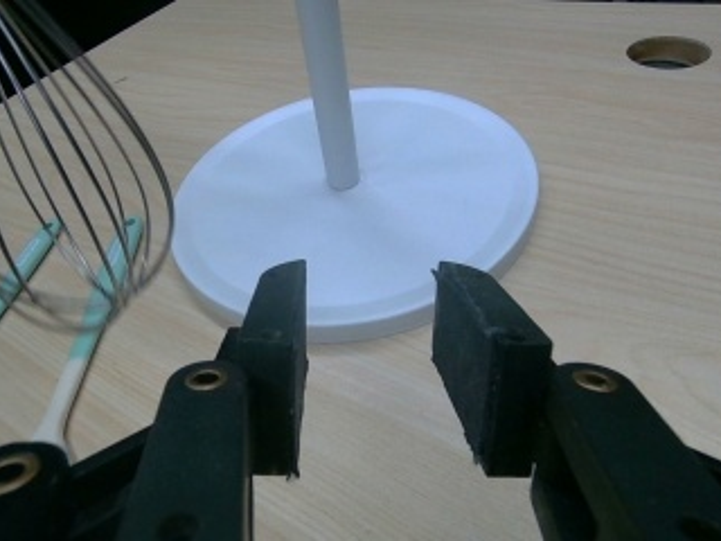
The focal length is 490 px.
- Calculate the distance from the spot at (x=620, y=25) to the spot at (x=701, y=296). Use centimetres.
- 27.0 cm
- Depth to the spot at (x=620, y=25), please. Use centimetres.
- 38.8 cm
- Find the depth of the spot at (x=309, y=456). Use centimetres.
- 18.7 cm
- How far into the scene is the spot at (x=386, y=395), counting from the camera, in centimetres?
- 20.1 cm
